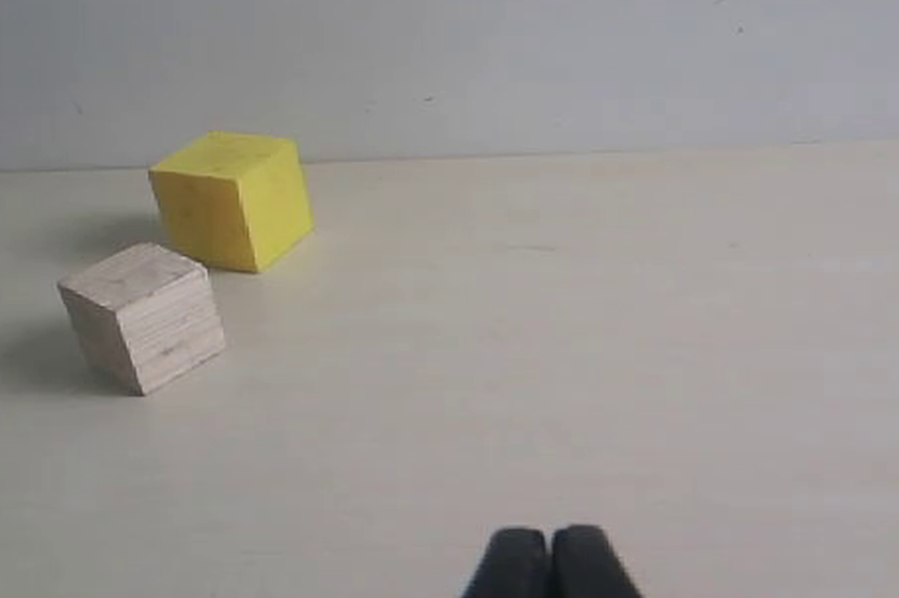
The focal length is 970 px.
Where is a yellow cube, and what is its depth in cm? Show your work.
Position in the image: (234, 208)
Edge pixels: (162, 219), (302, 184)
Span in the image = sqrt((302 - 162)^2 + (219 - 184)^2) = 144 px
Real span: about 8.2 cm
Distance from the camera = focal length * real span / span in the image = 970 * 8.2 / 144 = 55.2 cm
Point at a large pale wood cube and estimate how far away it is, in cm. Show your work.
Position in the image: (141, 306)
Edge pixels: (81, 348), (209, 286)
Span in the image = sqrt((209 - 81)^2 + (348 - 286)^2) = 142 px
Real span: about 7.2 cm
Distance from the camera = focal length * real span / span in the image = 970 * 7.2 / 142 = 49.2 cm
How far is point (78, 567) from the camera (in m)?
0.381
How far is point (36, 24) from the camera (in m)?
0.664
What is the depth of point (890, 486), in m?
0.390
